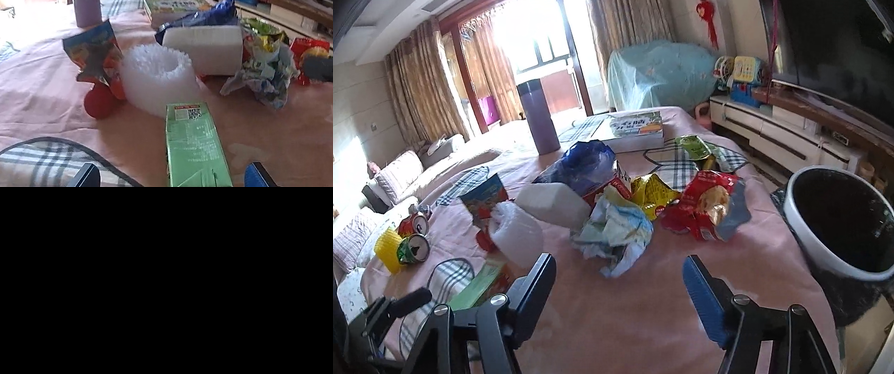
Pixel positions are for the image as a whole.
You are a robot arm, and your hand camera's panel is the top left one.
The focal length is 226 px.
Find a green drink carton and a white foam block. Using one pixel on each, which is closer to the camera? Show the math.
Green drink carton: pixel (197, 169), depth: about 11.4 cm
White foam block: pixel (210, 45), depth: about 20.8 cm
Comparison: 11.4 < 20.8
Answer: green drink carton
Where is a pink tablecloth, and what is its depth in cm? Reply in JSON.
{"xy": [308, 129], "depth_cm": 21.0}
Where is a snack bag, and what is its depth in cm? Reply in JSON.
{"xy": [95, 53], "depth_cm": 20.4}
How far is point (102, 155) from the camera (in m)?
0.19
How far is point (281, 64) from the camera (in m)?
0.21
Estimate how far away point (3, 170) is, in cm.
15.9
